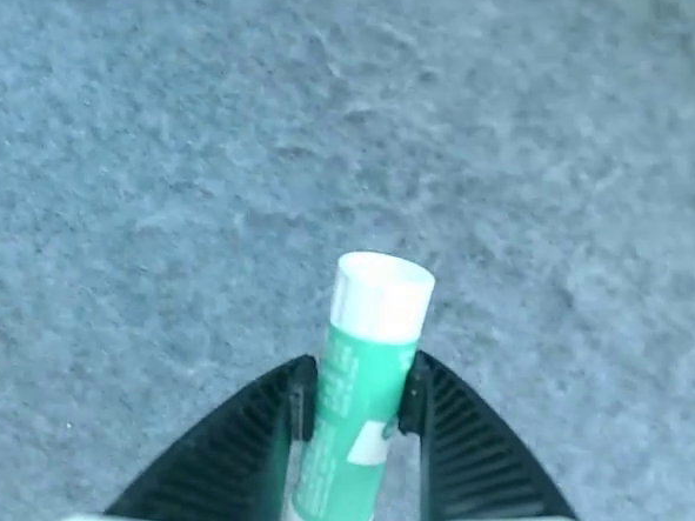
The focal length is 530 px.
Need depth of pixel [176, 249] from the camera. about 18.5 cm
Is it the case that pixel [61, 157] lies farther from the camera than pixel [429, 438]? yes
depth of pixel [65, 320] about 19.2 cm
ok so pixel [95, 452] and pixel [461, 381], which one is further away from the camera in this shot pixel [95, 452]
